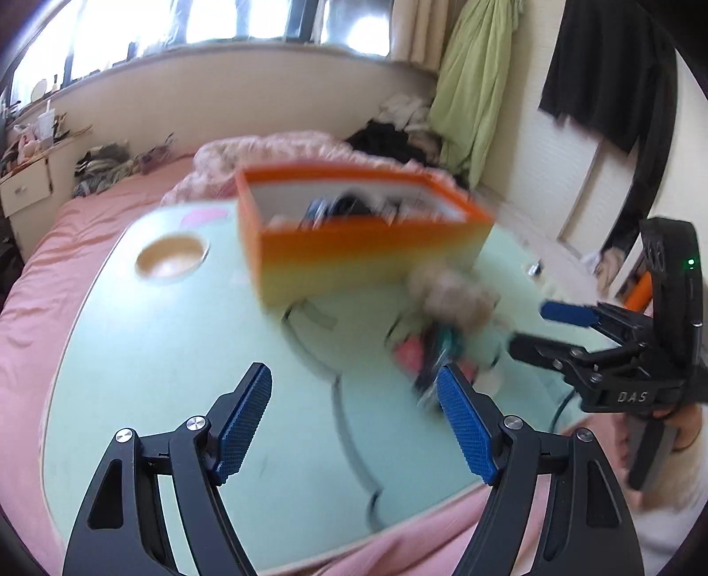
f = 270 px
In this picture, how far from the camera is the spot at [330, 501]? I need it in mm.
110 millimetres
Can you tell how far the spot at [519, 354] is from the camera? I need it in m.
0.149 metres
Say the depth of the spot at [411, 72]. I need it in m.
1.089 metres
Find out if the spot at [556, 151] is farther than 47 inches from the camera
no
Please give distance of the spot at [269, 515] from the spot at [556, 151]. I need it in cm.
121.6 centimetres
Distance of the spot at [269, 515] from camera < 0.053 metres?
no
